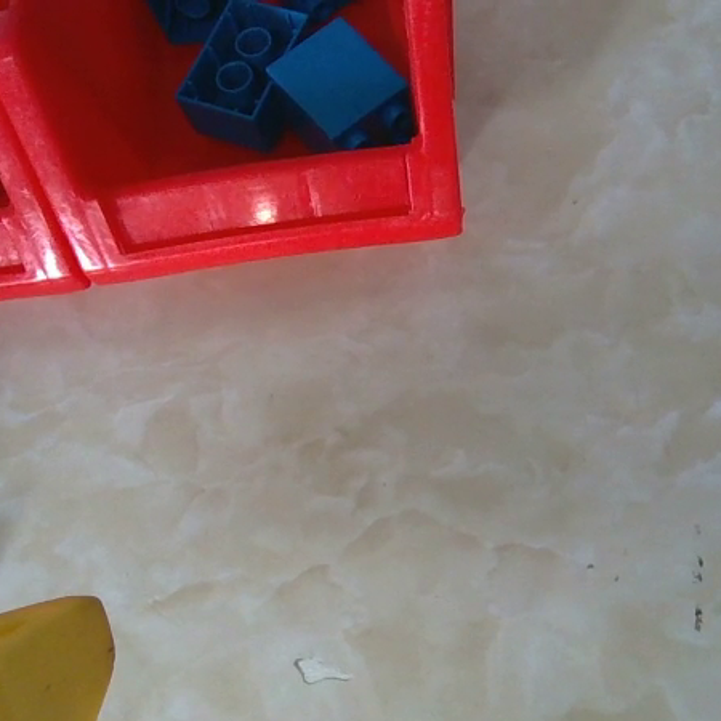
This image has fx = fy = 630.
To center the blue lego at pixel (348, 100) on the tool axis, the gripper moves 2 cm left and 7 cm up.
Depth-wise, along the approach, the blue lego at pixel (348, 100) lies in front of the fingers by 15 cm.
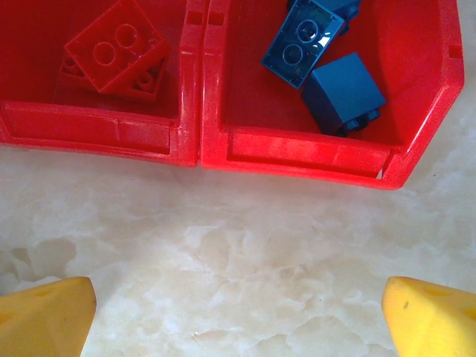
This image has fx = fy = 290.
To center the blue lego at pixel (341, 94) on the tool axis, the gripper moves 6 cm right and 4 cm up.
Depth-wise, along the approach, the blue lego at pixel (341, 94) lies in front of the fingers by 11 cm.
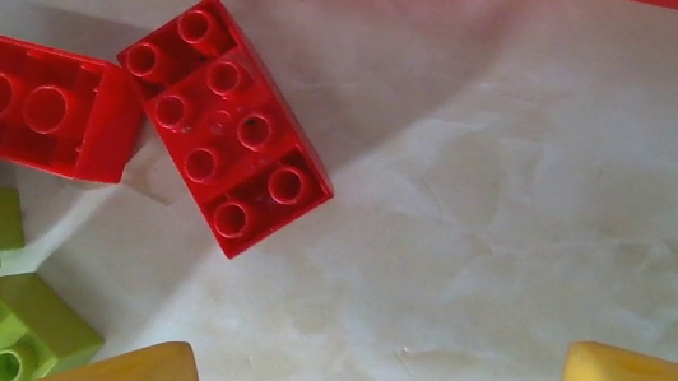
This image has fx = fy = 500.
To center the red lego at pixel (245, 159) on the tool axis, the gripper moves 3 cm left and 2 cm up.
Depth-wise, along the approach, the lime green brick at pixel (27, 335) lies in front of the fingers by 3 cm.
